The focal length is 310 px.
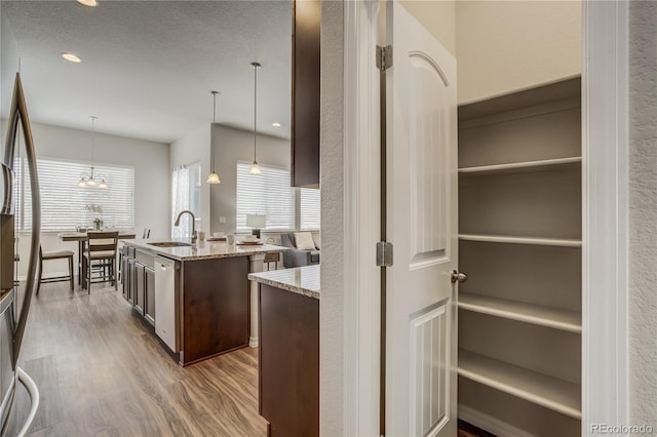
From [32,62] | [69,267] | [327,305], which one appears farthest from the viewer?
[69,267]

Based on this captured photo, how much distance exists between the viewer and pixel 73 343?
9.91ft

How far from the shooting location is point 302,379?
4.70ft

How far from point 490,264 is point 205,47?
3370 millimetres

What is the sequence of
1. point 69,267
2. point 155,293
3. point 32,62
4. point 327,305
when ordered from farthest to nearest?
1. point 69,267
2. point 32,62
3. point 155,293
4. point 327,305

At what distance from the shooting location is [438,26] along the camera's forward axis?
5.55ft

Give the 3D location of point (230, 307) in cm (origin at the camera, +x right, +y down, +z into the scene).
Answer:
(-89, 80, 283)

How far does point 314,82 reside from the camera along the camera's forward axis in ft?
4.56

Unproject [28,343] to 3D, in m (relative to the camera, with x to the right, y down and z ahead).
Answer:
(-2.86, 1.19, 2.98)

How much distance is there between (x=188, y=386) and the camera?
226 centimetres

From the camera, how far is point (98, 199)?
21.1 ft

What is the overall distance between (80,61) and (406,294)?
4.40 m

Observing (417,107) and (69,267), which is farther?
(69,267)

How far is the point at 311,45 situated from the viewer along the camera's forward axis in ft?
4.65

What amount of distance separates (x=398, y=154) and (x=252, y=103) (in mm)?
4268

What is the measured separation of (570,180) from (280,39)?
9.40ft

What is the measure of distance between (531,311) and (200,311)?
2.36 m

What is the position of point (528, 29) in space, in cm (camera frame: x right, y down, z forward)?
(101, -96, 159)

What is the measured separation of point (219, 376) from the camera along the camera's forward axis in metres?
2.40

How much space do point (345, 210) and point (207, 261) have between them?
6.38ft

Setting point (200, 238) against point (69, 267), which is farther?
point (69, 267)

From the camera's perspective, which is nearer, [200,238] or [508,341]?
[508,341]

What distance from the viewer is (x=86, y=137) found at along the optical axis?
6289 mm
